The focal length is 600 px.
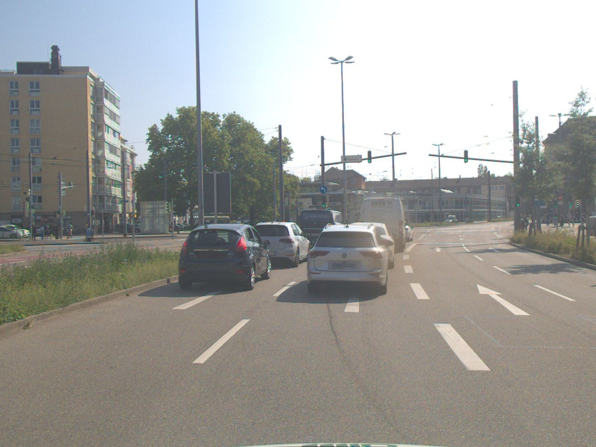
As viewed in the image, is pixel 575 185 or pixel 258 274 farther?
pixel 575 185

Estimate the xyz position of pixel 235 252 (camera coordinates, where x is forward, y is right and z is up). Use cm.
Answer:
(1319, -136, -61)

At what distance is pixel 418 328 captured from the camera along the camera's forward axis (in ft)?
28.4

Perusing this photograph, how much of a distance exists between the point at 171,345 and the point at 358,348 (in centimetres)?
227

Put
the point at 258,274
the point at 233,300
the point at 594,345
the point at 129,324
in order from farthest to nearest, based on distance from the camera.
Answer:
the point at 258,274
the point at 233,300
the point at 129,324
the point at 594,345

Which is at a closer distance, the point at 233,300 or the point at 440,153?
the point at 233,300

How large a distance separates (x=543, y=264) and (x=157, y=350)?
17133mm

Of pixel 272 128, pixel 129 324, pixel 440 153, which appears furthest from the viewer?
pixel 440 153

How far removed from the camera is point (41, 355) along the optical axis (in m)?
6.90

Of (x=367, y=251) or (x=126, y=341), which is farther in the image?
(x=367, y=251)

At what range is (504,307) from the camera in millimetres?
10867

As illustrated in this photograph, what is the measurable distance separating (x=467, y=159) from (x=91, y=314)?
1442 inches

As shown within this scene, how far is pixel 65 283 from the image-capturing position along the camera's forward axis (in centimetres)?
1028

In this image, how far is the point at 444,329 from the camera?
336 inches

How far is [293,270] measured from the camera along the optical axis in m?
18.4

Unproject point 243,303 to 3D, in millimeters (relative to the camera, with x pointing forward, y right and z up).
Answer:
(11401, -1035, -1433)

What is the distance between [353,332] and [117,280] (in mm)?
6727

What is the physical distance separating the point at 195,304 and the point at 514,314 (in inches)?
221

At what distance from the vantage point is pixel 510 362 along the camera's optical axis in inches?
257

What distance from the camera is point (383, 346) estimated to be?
7384mm

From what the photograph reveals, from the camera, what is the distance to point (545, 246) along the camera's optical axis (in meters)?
26.5

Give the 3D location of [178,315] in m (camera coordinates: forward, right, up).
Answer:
(9.87, -1.93, -1.42)

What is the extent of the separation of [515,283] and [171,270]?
8.70 meters
